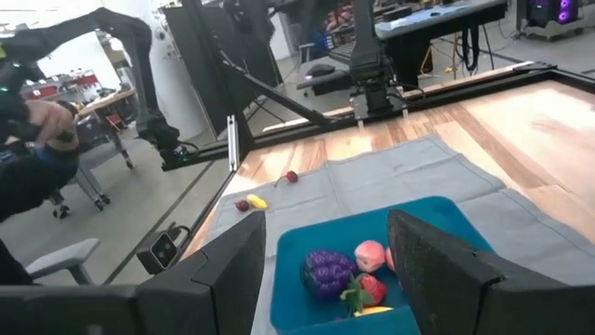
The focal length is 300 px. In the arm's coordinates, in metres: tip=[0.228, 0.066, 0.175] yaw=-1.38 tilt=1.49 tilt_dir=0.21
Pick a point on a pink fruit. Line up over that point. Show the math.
Pink fruit: at (370, 253)
Where the gripper would land: below the image
Gap right in the image ≈ 0.024 m
Gap up in the image ≈ 0.150 m
Image right, in the arm's axes = (cos(yaw), sin(yaw)) = (cos(-1.38), sin(-1.38)) = (0.190, -0.982)
Image up, in the arm's axes = (-sin(yaw), cos(yaw)) = (0.982, 0.190)
Move = gap right × image right + gap up × image up = 0.024 × (0.190, -0.982) + 0.150 × (0.982, 0.190) = (0.152, 0.005) m
Target = tip + move = (0.228, 0.066) + (0.152, 0.005) = (0.380, 0.071) m
Distance to move = √(0.152² + 0.005²) = 0.152 m
Lined up already (within 0.02 m)? 0.152 ≥ 0.02, so no
